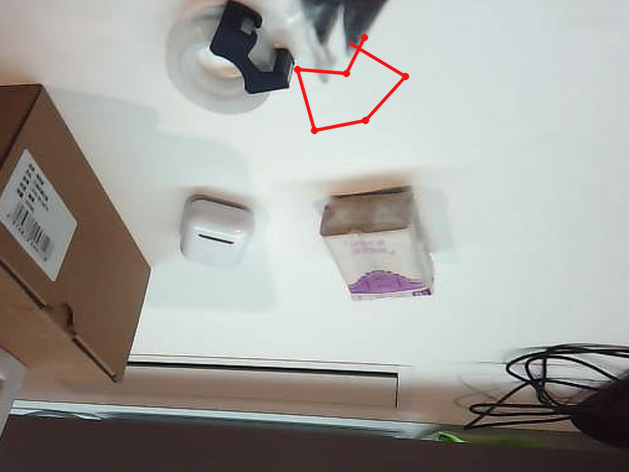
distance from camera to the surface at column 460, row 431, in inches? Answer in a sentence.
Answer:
Looking through the camera, the surface at column 460, row 431 is about 25.2 in away.
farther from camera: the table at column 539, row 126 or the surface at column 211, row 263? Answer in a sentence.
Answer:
In this photo, of the table at column 539, row 126 and the surface at column 211, row 263, the more distant one is the surface at column 211, row 263.
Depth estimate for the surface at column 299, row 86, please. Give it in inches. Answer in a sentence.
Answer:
The distance from the camera to the surface at column 299, row 86 comes out to 10.7 in.
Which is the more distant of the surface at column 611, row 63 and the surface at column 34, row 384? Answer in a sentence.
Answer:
Given the surface at column 611, row 63 and the surface at column 34, row 384, the farther one from the lens is the surface at column 34, row 384.
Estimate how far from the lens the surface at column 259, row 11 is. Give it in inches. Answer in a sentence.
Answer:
In this image, the depth of the surface at column 259, row 11 is roughly 9.5 in.
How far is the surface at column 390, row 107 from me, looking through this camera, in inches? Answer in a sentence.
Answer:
The distance from the camera to the surface at column 390, row 107 comes out to 11.0 in.
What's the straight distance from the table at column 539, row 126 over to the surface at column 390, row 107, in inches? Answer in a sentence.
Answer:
The segment joining the table at column 539, row 126 and the surface at column 390, row 107 has a length of 2.9 in.
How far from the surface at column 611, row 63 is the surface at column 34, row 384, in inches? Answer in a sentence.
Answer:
The distance of the surface at column 34, row 384 from the surface at column 611, row 63 is about 25.7 in.
